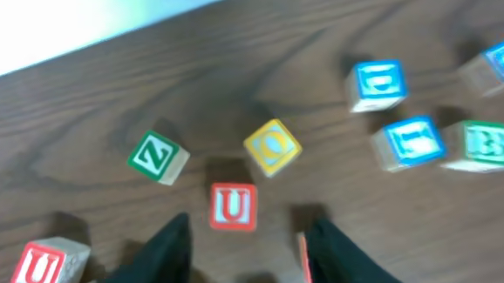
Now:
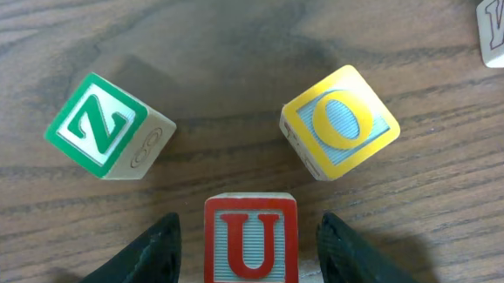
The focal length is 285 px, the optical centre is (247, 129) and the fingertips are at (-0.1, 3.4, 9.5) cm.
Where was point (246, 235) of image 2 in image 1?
[230, 200]
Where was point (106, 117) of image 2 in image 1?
[158, 150]
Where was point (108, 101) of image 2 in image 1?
[158, 142]
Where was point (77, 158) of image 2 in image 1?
[145, 172]
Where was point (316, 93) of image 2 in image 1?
[260, 133]
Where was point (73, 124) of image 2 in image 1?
[141, 155]
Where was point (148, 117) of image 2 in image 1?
[179, 149]
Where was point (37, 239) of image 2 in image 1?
[113, 224]
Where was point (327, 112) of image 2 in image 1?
[266, 141]
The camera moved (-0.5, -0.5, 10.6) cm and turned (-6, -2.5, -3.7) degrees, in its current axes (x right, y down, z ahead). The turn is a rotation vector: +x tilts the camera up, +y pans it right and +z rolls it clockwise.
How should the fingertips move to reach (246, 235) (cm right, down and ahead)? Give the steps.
Same point in image 1: (230, 200)
Lens distortion: small
Corrected for the turn = (230, 200) rotated by (6, 2.5, 3.7) degrees = (239, 168)
Parallax in y = 168 - 235 = -67 px
Pixels from centre = 168 - 129 = 39 px
Depth = (focal length · move down - pixels from centre · move ahead) / parallax = (285 · (-0.5) - 39 · 10.6) / (-67) = (-142.5 - 413.4) / (-67) = -555.9 / (-67) = 8.3 cm
Right of the camera = (x - centre x) · depth / focal length = (246 - 247) · 8.3 / 285 = 0.0 cm
Down from the camera = (y - centre y) · depth / focal length = (235 - 129) · 8.3 / 285 = 3.1 cm
Offset = (right, down, depth) - fingertips = (0.0, 3.1, 8.3) - (-0.1, 3.4, 9.5) = (0.1, -0.3, -1.2) cm
Would the fingertips close on that exact spot? yes
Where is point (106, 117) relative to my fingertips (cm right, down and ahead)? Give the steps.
Same point in image 1: (158, 150)
Lens distortion: small
Corrected for the turn = (158, 150) rotated by (6, 2.5, 3.7) degrees = (171, 115)
Parallax in x = 171 - 106 = 65 px
Pixels from centre = 171 - 247 = -76 px
Depth = (focal length · move right - pixels from centre · move ahead) / parallax = (285 · (-0.5) - (-76) · 10.6) / 65 = (-142.5 - (-805.6)) / 65 = 663.1 / 65 = 10.2 cm
Right of the camera = (x - centre x) · depth / focal length = (106 - 247) · 10.2 / 285 = -5.0 cm
Down from the camera = (y - centre y) · depth / focal length = (117 - 129) · 10.2 / 285 = -0.4 cm
Offset = (right, down, depth) - fingertips = (-5.0, -0.4, 10.2) - (-0.1, 3.4, 9.5) = (-4.9, -3.8, 0.7) cm
Would the fingertips close on that exact spot? no
